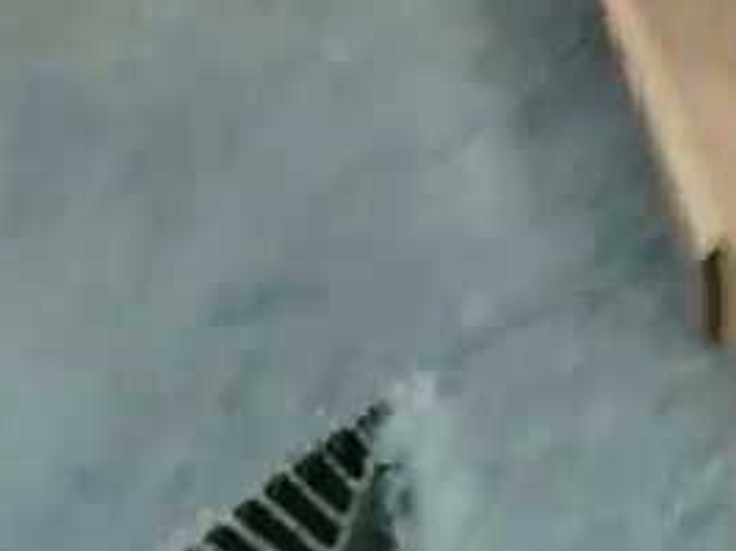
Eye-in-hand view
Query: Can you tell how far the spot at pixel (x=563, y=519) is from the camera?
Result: 23.6 cm.
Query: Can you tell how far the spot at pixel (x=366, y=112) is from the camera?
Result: 29.7 cm.
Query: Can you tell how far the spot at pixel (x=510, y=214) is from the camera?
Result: 27.3 cm.
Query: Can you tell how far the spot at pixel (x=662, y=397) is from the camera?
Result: 24.3 cm.
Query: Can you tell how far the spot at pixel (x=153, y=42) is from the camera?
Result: 32.5 cm.
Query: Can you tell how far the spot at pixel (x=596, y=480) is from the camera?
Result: 23.8 cm.
